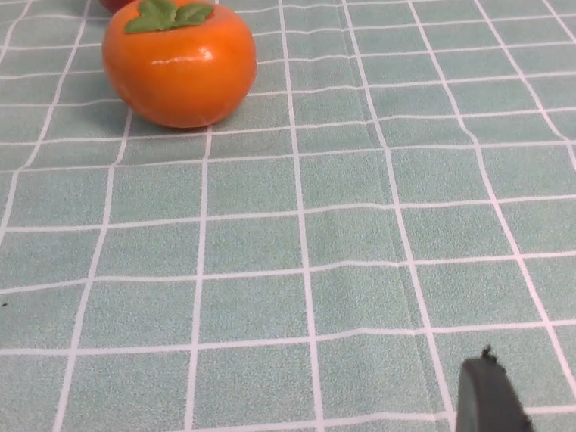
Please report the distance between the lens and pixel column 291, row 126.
about 39.7 centimetres

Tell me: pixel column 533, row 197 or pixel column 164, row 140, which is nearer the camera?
pixel column 533, row 197

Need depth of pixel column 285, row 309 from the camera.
about 29.0 centimetres

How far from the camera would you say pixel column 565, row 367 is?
about 26.2 centimetres

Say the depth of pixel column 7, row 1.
about 54.9 centimetres

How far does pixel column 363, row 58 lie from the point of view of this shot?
about 45.7 centimetres

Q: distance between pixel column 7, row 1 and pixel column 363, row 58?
about 29.2 centimetres

